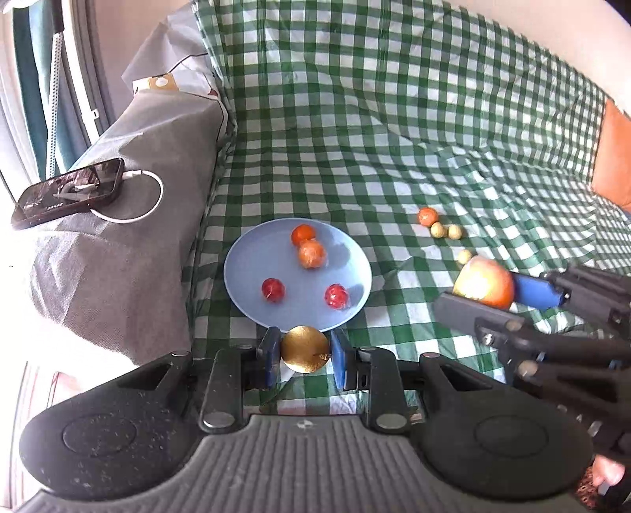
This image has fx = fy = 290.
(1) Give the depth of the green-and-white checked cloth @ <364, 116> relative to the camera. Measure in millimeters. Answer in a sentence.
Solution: The distance from the camera to the green-and-white checked cloth @ <364, 116> is 627 millimeters.
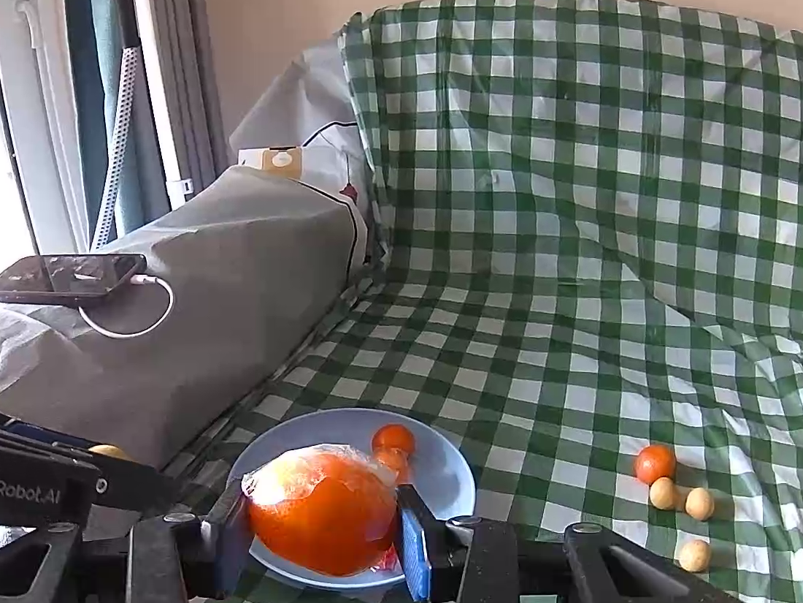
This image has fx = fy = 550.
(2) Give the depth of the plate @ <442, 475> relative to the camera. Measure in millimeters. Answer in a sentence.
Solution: The distance from the camera to the plate @ <442, 475> is 441 millimeters.
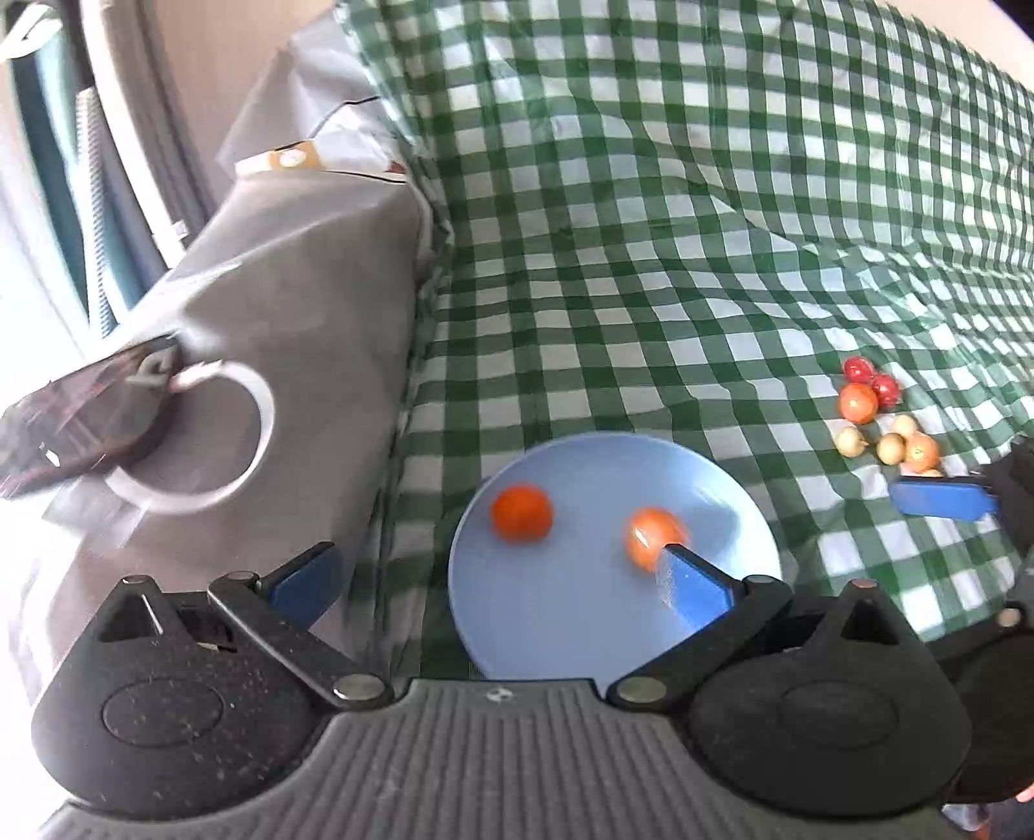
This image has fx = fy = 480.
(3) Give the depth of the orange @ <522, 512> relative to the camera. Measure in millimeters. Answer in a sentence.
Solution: The distance from the camera to the orange @ <522, 512> is 283 millimeters.
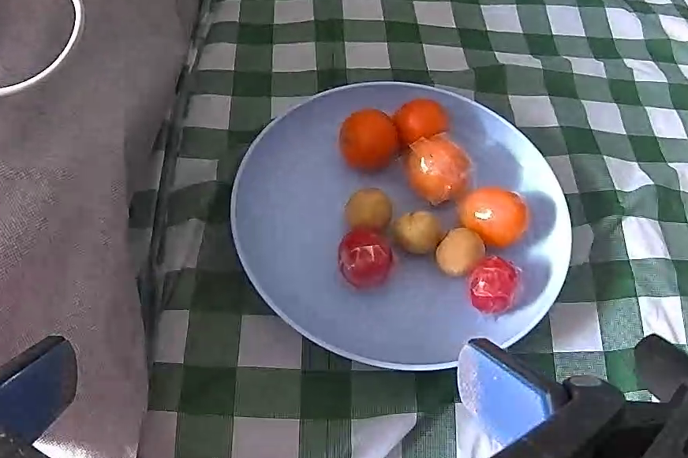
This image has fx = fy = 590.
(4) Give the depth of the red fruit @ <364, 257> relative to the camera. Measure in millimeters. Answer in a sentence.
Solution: The distance from the camera to the red fruit @ <364, 257> is 297 millimeters.
